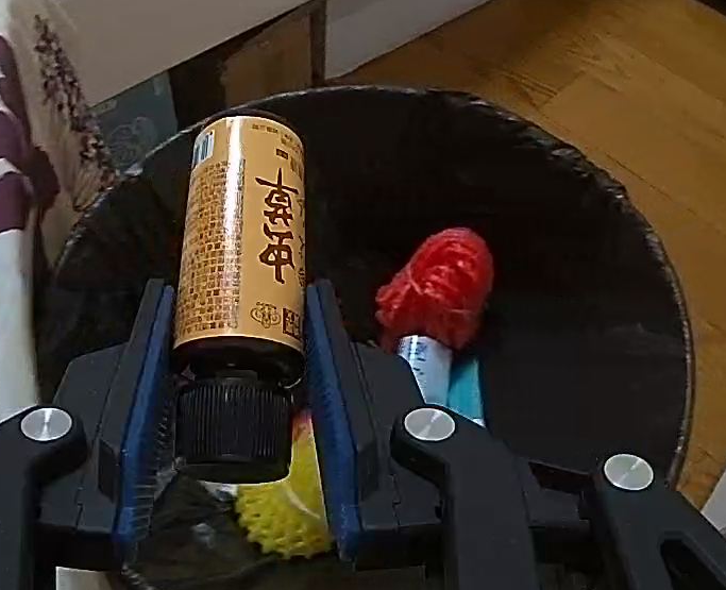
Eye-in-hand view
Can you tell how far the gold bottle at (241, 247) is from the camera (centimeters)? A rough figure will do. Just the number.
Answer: 11
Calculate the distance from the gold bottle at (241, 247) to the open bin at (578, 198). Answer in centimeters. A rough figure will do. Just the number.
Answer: 24
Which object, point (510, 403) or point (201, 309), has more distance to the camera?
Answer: point (510, 403)
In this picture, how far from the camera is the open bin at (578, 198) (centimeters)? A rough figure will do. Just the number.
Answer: 31
